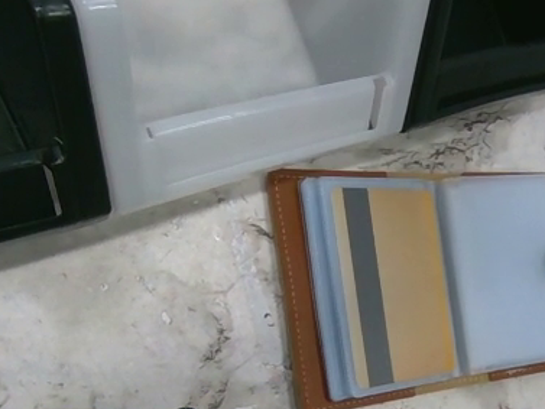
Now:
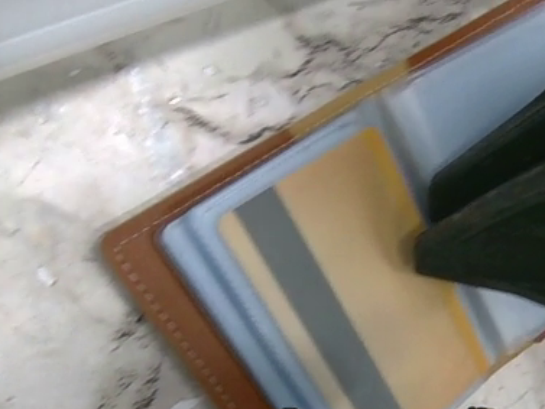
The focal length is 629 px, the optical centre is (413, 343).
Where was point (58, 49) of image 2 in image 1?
[201, 186]
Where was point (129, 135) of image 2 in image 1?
[222, 238]
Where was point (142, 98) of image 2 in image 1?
[232, 218]
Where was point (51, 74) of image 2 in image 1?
[183, 202]
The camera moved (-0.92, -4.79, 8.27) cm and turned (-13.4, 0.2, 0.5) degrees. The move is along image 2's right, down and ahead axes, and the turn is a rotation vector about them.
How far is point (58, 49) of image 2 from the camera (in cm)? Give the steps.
In image 1: (201, 186)
Lens distortion: small
With the camera's turn undone = (201, 186) rotated by (13.4, -0.2, -0.5) degrees = (177, 19)
Parallax in x = 177 - 58 = 119 px
Pixels from centre = 177 - 413 = -236 px
Depth = (focal length * move right - pixels from centre * move ahead) / parallax = (629 * (-0.92) - (-236) * 8.27) / 119 = (-578.68 - (-1951.72)) / 119 = 1373.04 / 119 = 11.5 cm
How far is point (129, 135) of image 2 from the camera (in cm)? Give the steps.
In image 1: (222, 238)
Lens distortion: small
With the camera's turn undone = (222, 238) rotated by (13.4, -0.2, -0.5) degrees = (204, 79)
Parallax in x = 204 - 129 = 75 px
Pixels from centre = 204 - 413 = -209 px
Depth = (focal length * move right - pixels from centre * move ahead) / parallax = (629 * (-0.92) - (-209) * 8.27) / 75 = (-578.68 - (-1728.43)) / 75 = 1149.75 / 75 = 15.3 cm
